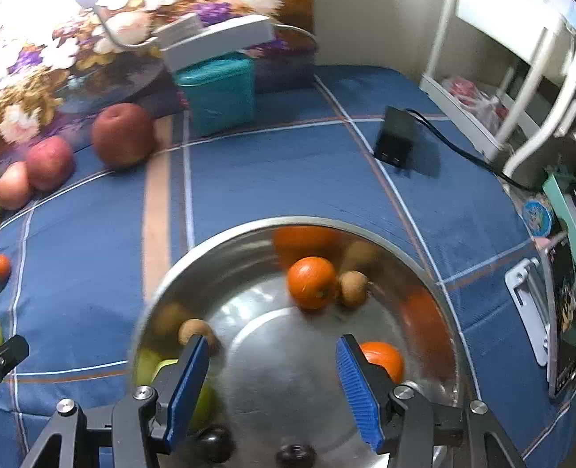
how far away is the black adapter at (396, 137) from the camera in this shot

Roughly 25.2 cm from the viewpoint.

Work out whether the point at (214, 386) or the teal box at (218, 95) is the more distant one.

The teal box at (218, 95) is farther.

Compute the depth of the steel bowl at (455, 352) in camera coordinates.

It's 15.1 cm away.

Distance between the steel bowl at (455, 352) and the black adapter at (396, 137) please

Just about 20.6 cm.

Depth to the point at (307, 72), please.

34.2 cm or so.

